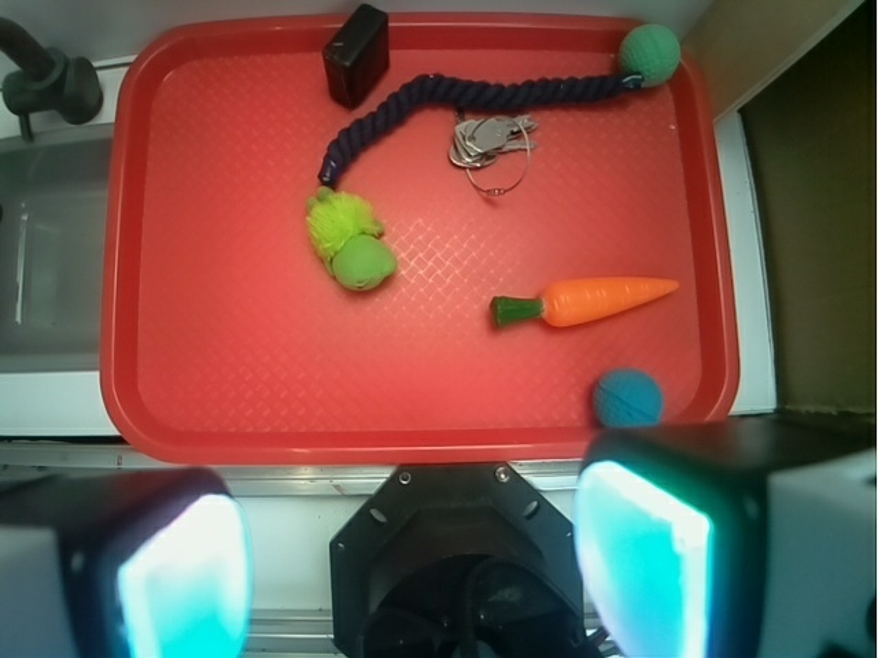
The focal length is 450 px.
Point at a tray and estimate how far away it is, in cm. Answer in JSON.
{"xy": [247, 372], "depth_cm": 29.1}
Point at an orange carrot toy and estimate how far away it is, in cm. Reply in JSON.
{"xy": [605, 302], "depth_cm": 28.4}
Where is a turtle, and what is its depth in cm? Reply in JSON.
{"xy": [350, 241], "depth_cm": 26.6}
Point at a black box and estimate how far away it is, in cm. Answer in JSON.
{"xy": [356, 56], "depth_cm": 27.0}
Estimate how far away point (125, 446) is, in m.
0.288
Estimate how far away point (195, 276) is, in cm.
29.5
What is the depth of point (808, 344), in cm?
28.2
